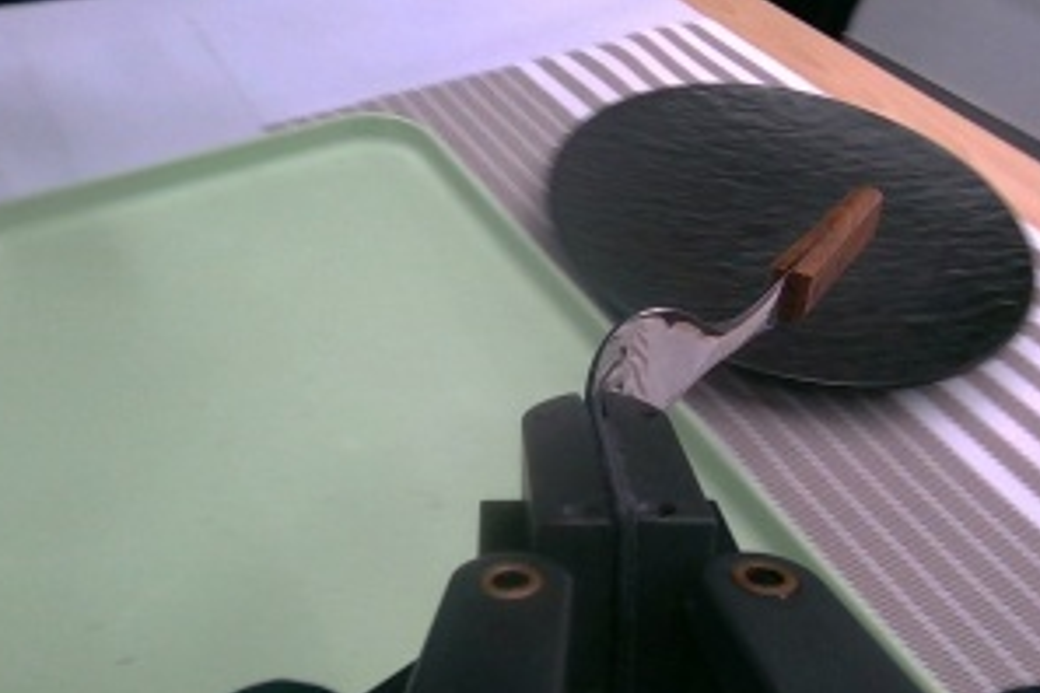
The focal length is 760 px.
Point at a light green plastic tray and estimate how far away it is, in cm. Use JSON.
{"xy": [159, 390], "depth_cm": 27.2}
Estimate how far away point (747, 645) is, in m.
0.07
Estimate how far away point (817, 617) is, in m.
0.07
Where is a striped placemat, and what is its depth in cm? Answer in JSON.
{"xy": [1024, 498], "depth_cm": 26.4}
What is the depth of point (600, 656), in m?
0.08
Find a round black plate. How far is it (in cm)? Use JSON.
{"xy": [705, 169], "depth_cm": 35.9}
